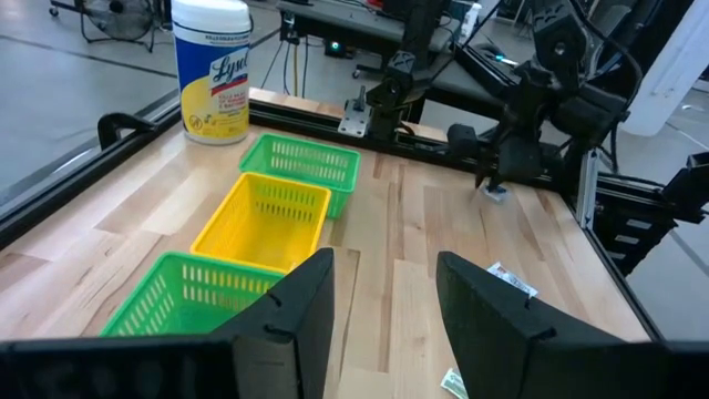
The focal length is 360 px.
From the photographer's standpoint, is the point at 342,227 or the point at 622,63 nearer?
the point at 342,227

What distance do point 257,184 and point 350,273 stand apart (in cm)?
16.2

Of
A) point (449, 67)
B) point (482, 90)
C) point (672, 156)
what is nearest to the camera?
point (482, 90)

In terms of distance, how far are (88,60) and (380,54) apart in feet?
10.235

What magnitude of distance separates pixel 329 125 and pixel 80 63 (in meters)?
3.220

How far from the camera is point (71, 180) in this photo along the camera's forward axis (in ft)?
1.446

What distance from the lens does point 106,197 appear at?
451 mm

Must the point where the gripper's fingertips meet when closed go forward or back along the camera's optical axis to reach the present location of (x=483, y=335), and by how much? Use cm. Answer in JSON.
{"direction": "back", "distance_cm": 3.4}

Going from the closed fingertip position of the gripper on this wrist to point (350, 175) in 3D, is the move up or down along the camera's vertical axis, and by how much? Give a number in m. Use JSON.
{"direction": "up", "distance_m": 0.059}

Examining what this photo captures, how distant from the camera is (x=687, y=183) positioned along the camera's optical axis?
2.182 feet

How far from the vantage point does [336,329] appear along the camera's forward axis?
36.1 cm

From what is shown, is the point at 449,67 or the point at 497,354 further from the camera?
the point at 449,67

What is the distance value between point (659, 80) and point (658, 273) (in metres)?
2.420

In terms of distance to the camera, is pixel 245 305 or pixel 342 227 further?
pixel 342 227

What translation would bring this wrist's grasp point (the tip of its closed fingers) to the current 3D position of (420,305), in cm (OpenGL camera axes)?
(6.1, -9.6, -29.6)

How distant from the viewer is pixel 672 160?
3088mm

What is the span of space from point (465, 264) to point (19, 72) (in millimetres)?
3604

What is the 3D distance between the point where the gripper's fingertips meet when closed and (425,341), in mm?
292

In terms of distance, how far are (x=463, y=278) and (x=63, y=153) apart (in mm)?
2463

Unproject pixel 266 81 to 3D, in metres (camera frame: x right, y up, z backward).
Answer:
(-0.768, 1.024, -3.018)

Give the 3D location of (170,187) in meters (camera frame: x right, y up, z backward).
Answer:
(-0.257, 0.021, -0.489)

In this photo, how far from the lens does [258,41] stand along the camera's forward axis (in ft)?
11.895

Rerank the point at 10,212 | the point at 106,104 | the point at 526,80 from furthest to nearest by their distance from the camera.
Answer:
1. the point at 106,104
2. the point at 526,80
3. the point at 10,212

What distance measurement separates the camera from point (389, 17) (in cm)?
107.9

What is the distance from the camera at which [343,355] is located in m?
0.340

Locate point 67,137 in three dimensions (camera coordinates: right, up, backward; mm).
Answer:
(-1675, 375, -2047)

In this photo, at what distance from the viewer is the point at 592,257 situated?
542 mm
